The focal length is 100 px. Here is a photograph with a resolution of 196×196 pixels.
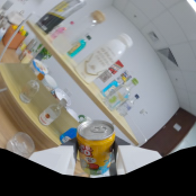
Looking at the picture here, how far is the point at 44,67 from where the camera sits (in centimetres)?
62.7

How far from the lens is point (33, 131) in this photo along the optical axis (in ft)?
1.13

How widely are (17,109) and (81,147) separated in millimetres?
407

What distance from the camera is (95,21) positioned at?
18.1cm

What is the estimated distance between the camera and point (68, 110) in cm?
67.7

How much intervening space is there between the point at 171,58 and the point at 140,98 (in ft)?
4.00

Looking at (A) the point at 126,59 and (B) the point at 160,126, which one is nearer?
(A) the point at 126,59

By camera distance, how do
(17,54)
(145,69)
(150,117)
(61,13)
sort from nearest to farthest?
(61,13) < (17,54) < (145,69) < (150,117)

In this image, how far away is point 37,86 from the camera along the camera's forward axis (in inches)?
8.67

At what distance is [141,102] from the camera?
7.248ft

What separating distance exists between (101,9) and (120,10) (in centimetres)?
44.3

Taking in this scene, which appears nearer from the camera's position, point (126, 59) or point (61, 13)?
point (61, 13)

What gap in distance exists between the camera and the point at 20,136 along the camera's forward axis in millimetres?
182

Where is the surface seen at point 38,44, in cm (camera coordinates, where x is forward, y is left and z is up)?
(116.3, 92.4, 82.2)

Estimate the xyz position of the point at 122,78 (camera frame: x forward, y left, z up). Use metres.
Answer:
(2.014, -0.516, 0.410)

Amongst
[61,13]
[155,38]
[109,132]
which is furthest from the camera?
[155,38]

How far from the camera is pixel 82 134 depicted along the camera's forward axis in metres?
0.10

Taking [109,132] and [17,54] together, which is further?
[17,54]

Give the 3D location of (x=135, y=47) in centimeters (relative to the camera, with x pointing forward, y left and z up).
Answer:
(185.8, -85.1, 108.6)

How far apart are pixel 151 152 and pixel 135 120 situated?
248.5 centimetres

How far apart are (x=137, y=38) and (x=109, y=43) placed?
2199 millimetres

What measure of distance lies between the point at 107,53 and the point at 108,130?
153 mm

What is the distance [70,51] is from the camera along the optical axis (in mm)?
287
